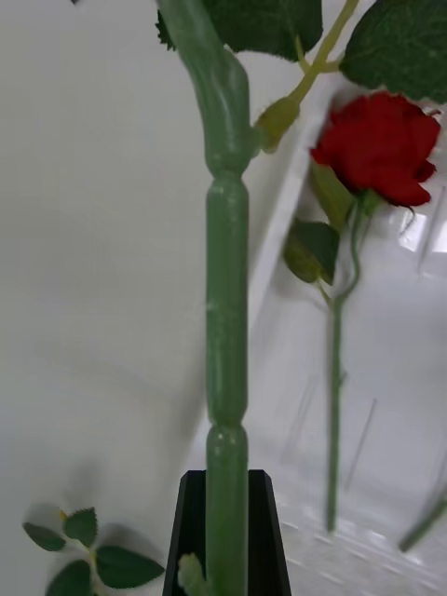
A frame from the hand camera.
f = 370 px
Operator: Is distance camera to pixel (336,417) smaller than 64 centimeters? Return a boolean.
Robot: True
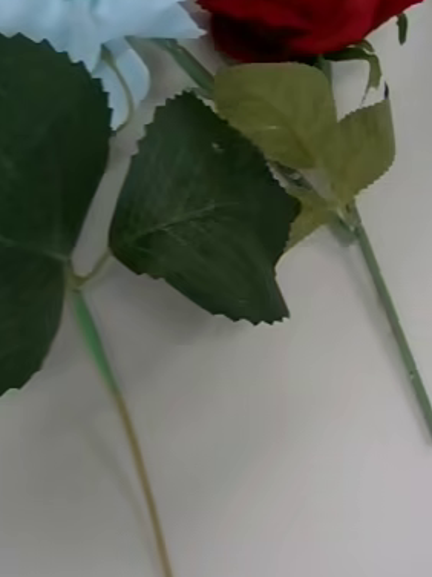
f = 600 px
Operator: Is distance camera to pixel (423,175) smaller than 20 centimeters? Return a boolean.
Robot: False
